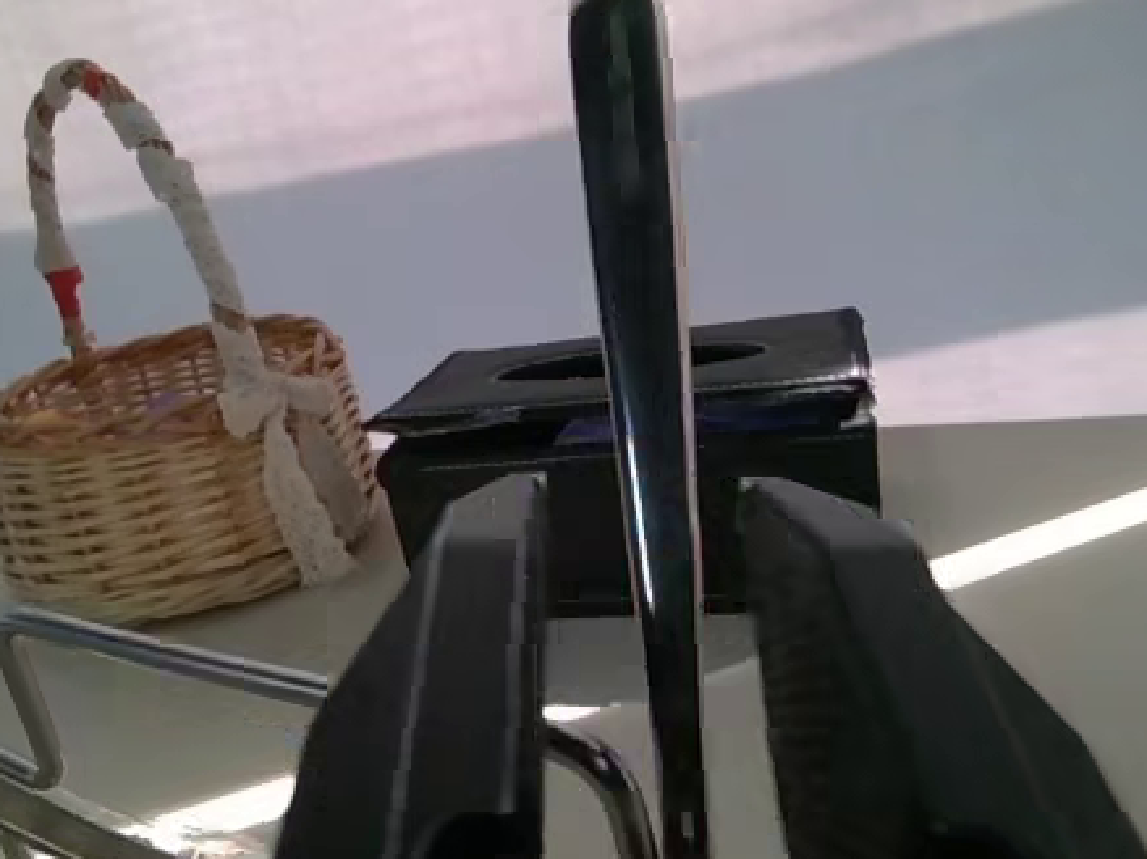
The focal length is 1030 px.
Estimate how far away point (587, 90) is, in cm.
8.1
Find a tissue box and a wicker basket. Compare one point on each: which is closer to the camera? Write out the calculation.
Tissue box: pixel (784, 388), depth ≈ 39.9 cm
Wicker basket: pixel (184, 472), depth ≈ 48.6 cm
Depths: 39.9 < 48.6
Answer: tissue box
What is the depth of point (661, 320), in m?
0.08
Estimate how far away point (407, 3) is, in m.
0.78
